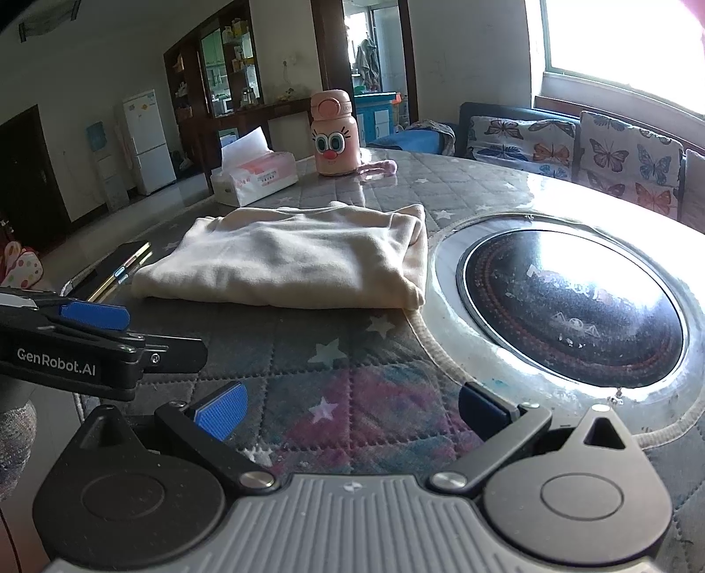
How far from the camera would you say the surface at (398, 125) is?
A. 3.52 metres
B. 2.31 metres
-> A
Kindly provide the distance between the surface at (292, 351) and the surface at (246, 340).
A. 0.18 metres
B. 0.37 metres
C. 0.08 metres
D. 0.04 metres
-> D
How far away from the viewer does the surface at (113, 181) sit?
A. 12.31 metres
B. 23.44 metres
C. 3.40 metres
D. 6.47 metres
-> C
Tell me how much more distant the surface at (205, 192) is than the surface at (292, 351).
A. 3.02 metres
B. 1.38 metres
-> A
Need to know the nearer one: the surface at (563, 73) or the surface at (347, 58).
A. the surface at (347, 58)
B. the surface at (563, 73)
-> B
